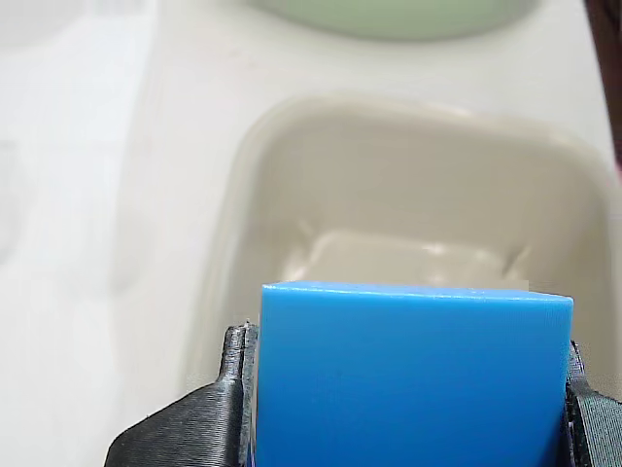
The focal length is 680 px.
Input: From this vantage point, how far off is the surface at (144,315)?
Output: 36.2 centimeters
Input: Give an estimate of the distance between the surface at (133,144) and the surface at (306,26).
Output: 15.9 centimeters
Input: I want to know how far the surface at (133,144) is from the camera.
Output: 41.7 centimeters
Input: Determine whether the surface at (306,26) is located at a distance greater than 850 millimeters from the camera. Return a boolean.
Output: false
